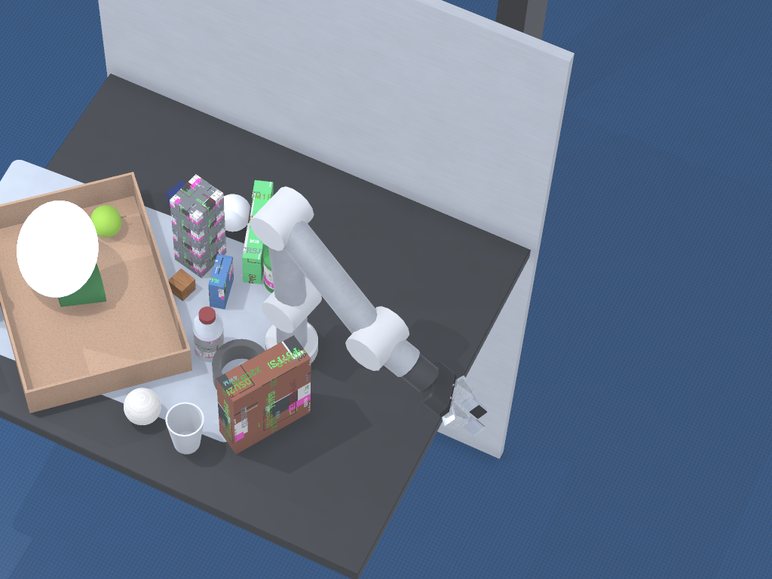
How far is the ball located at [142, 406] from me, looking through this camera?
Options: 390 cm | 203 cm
390 cm
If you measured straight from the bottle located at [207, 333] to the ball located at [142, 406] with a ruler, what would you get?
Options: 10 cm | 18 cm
18 cm
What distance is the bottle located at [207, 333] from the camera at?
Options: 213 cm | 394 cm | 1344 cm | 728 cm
394 cm
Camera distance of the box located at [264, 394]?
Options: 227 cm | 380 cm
380 cm
